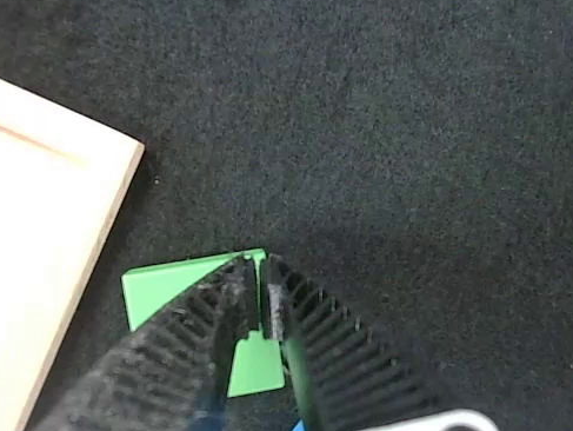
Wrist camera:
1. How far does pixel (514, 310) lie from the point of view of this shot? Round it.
It's roughly 15cm from the lens.
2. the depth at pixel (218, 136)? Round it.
It's 14cm away.
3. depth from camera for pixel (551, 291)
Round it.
It's about 15cm away.
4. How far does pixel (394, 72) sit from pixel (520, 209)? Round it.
I get 5cm.
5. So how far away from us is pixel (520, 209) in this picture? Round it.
It's about 15cm away.
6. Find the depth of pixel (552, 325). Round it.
Maybe 15cm.
